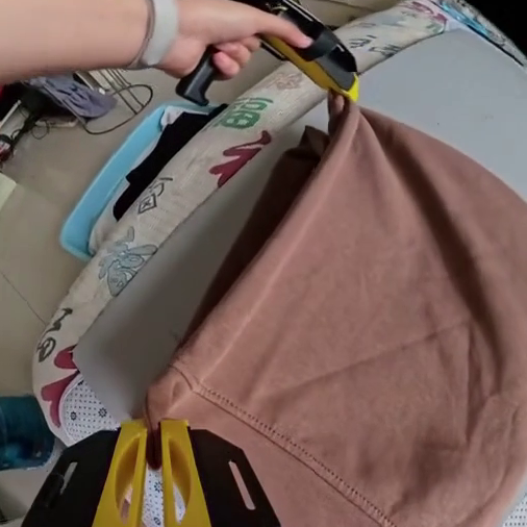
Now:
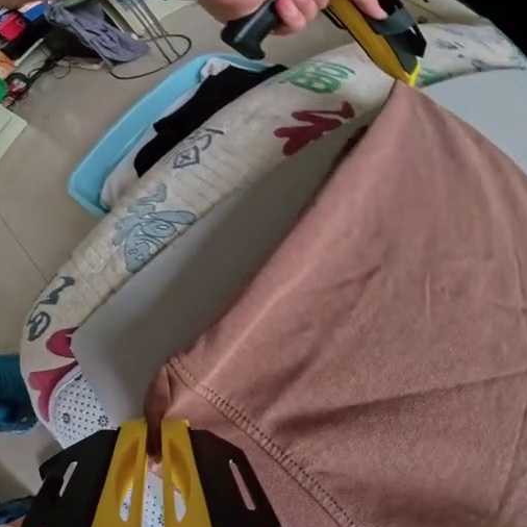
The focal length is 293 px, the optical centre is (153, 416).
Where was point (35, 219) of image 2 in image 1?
[33, 271]
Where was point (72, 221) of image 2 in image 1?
[65, 270]
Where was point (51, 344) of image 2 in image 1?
[57, 360]
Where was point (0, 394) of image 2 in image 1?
[14, 431]
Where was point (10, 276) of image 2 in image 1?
[15, 326]
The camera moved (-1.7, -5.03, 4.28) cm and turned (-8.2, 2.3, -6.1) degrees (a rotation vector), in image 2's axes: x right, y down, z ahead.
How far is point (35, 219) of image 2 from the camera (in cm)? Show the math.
Same point in image 1: (33, 271)
Lens distortion: too large to triangulate
Estimated depth ≈ 90.7 cm
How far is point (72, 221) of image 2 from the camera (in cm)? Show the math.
Same point in image 1: (65, 270)
Lens distortion: too large to triangulate
Estimated depth ≈ 83.7 cm
